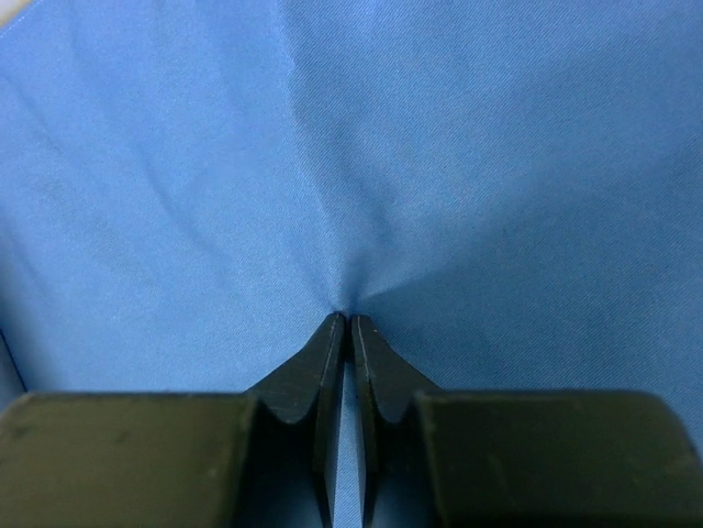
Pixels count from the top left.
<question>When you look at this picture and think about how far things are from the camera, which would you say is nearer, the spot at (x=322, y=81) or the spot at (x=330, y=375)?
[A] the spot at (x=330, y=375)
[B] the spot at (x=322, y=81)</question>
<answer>[A] the spot at (x=330, y=375)</answer>
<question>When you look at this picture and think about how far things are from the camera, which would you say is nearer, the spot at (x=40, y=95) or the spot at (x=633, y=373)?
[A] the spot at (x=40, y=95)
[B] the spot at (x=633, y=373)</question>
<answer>[B] the spot at (x=633, y=373)</answer>
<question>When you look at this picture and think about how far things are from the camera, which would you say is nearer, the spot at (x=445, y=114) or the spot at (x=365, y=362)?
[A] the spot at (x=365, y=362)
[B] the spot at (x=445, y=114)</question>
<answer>[A] the spot at (x=365, y=362)</answer>
